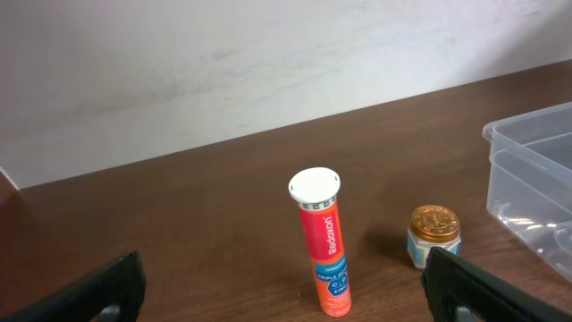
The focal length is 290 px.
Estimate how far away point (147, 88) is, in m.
0.556
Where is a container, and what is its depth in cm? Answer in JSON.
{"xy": [529, 201], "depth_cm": 25.4}
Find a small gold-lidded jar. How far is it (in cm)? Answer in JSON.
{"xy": [433, 231], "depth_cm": 24.0}
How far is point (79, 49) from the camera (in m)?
0.513
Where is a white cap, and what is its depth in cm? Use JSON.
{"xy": [315, 183], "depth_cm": 18.3}
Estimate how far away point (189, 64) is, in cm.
54.4
